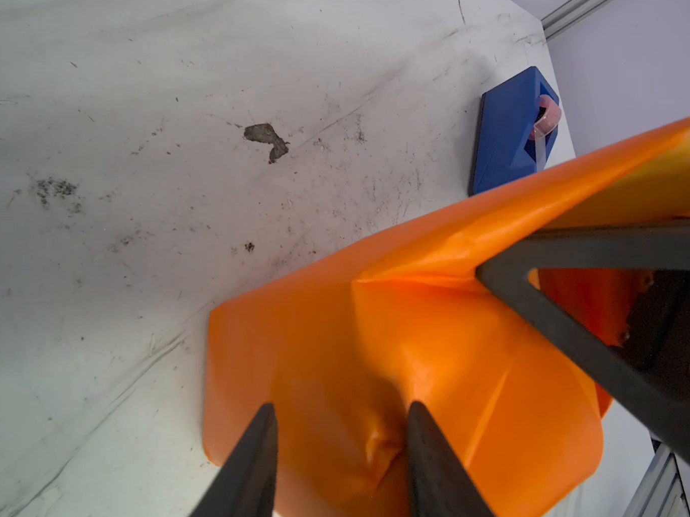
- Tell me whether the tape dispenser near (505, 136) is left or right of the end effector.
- Right.
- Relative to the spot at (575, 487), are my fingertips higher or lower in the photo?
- The fingertips are higher in the photo.
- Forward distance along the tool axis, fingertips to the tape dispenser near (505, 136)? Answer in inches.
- That'd be 12.1 inches.
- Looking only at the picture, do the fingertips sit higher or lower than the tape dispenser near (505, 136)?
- The fingertips are lower in the picture.
